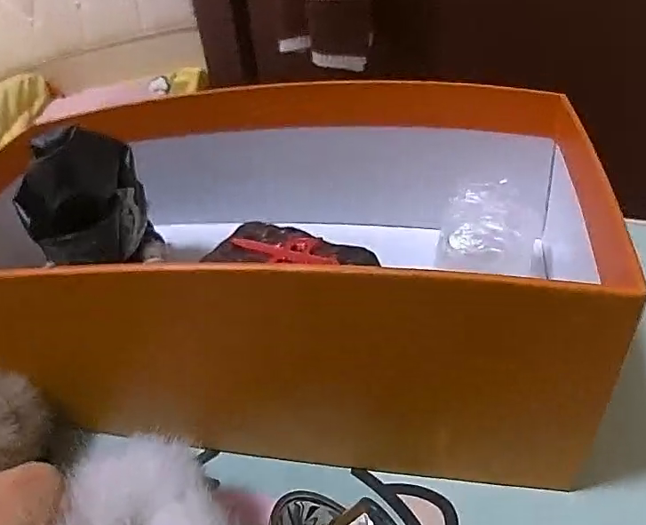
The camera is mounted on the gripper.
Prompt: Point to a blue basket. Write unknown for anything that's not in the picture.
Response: unknown

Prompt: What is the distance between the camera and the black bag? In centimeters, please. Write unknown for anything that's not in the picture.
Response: 17.8 cm

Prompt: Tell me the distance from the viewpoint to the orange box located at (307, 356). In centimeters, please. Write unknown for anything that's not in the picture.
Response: 12.6 cm

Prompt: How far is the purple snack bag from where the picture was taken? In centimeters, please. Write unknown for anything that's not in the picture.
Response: unknown

